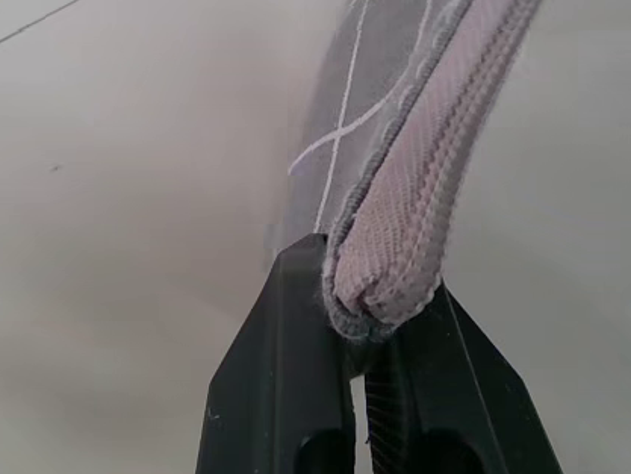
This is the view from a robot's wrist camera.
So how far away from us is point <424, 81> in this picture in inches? around 2.7 in
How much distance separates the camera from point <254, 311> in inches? around 2.8 in
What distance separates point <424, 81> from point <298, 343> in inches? around 1.3 in
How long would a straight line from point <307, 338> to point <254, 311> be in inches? around 0.4 in
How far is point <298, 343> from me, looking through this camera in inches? around 2.6 in
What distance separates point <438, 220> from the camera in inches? around 2.5 in
